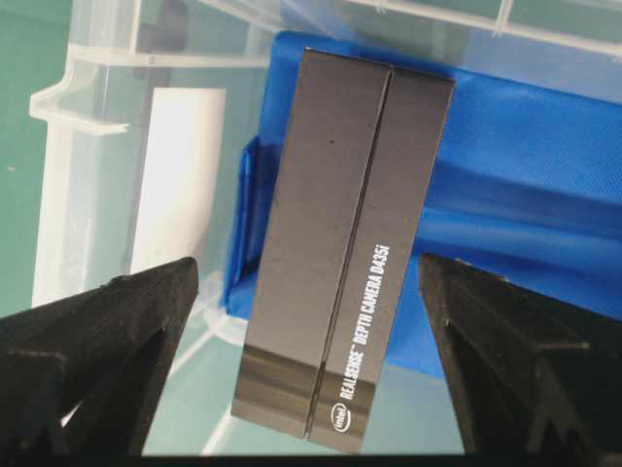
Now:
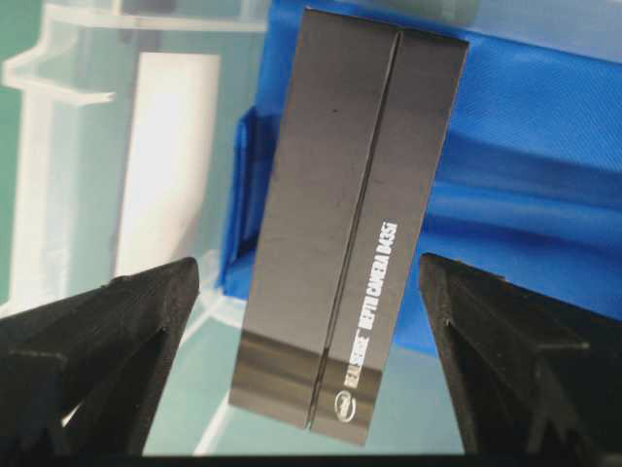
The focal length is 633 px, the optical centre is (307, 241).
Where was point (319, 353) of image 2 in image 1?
[316, 367]
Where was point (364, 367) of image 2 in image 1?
[359, 380]
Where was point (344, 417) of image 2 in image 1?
[340, 428]
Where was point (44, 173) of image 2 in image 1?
[64, 197]
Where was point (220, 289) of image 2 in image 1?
[223, 308]
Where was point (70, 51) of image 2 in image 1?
[91, 86]
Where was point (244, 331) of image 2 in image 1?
[246, 346]
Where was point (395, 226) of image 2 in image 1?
[387, 248]
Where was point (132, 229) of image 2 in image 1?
[142, 249]
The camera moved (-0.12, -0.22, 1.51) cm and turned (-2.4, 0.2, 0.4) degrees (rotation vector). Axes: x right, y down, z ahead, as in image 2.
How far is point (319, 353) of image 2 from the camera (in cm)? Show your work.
Same point in image 1: (316, 367)
Lens distortion: small
With the camera's turn undone = (316, 367) rotated by (2.4, -0.2, -0.4) degrees = (315, 340)
Disparity in y = 340 - 353 = -13 px
Pixels from centre = 340 - 241 = 99 px
Depth = (focal length * move down - pixels from centre * move ahead) / disparity = (633 * (-0.22) - 99 * 1.51) / (-13) = (-139.26 - 149.49) / (-13) = -288.75 / (-13) = 22.2 cm
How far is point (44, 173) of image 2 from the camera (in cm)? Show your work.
Same point in image 1: (64, 197)
Lens distortion: small
With the camera's turn undone = (64, 197) rotated by (2.4, -0.2, -0.4) degrees = (60, 172)
Disparity in x = 60 - 44 = 16 px
Pixels from centre = 60 - 307 = -247 px
Depth = (focal length * move right - pixels from centre * move ahead) / disparity = (633 * (-0.12) - (-247) * 1.51) / 16 = (-75.96 - (-372.97)) / 16 = 297.01 / 16 = 18.6 cm
